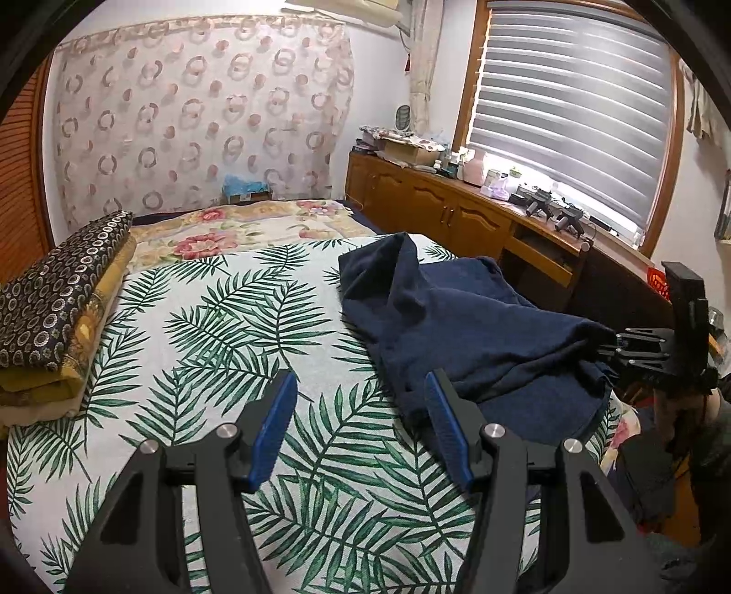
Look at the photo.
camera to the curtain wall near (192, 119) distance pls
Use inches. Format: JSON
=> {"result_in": 51.4}
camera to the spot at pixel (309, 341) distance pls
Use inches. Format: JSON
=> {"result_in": 10.3}
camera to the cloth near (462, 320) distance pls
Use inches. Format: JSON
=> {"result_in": 10.1}
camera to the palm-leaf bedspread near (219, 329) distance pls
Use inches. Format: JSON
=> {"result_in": 10.0}
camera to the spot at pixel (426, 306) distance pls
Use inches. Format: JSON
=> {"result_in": 10.6}
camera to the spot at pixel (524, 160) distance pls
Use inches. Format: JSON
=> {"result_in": 55.3}
